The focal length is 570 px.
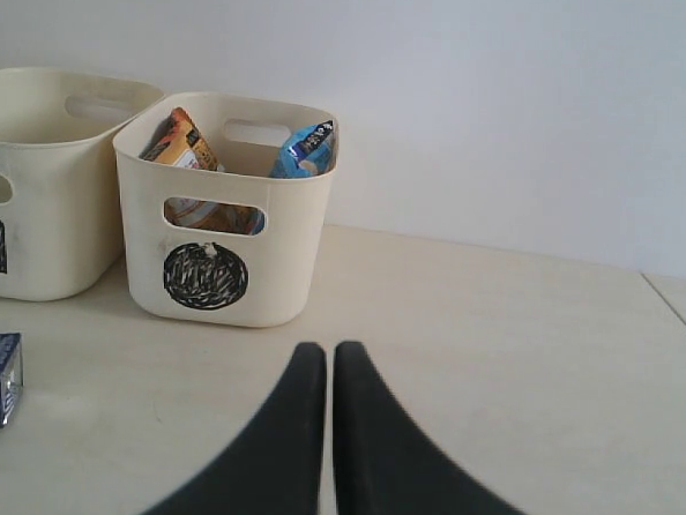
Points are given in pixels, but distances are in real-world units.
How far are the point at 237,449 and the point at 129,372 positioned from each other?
0.38 m

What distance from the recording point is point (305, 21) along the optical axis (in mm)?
592

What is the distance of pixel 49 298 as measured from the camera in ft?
1.58

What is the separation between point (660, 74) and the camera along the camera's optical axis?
1.945ft

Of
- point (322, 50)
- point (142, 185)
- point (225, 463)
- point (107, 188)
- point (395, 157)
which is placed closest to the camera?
point (225, 463)

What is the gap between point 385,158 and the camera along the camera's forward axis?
0.66 metres

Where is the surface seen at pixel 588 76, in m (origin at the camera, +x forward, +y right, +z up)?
(0.599, 0.258, 0.191)

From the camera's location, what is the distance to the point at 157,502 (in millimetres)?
330

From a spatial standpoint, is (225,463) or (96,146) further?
(96,146)

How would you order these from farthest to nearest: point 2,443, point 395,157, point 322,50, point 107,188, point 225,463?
1. point 395,157
2. point 322,50
3. point 107,188
4. point 2,443
5. point 225,463

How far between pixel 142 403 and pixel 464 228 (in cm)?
43.5

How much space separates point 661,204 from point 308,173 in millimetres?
441

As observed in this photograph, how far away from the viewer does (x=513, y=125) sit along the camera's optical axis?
2.066 feet

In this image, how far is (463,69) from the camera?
60.4 centimetres

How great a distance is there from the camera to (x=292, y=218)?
17.12 inches

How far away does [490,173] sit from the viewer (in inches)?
25.94

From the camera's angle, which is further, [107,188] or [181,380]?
[107,188]

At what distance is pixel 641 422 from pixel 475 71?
14.57 inches

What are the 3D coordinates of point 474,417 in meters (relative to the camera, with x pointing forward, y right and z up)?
(0.431, 0.097, -0.118)

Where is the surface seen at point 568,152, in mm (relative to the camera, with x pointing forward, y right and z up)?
(641, 253, 118)

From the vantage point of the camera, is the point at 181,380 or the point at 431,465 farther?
the point at 181,380

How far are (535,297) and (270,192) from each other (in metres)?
0.33

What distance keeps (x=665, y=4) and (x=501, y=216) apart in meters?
0.27
